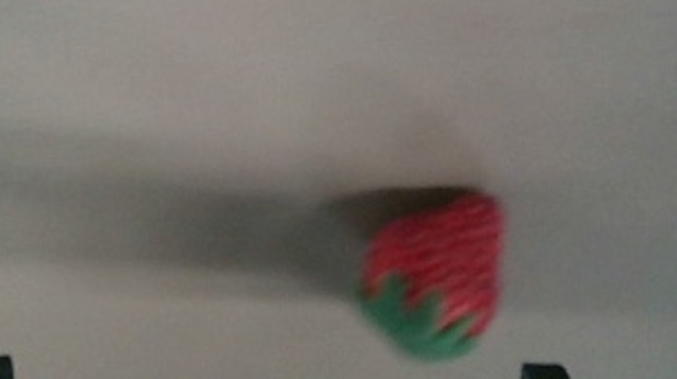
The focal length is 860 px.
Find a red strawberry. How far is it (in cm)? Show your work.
Position in the image: (431, 262)
Endpoints: (425, 355), (435, 209)
Span in pixels = sqrt((435 - 425)**2 + (355 - 209)**2) = 146 px
Actual span ~ 3.2 cm
Depth = focal length * actual span / span in pixels = 860 * 3.2 / 146 = 18.8 cm
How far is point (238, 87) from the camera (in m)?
0.190
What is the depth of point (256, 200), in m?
0.202
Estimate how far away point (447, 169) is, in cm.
20.0
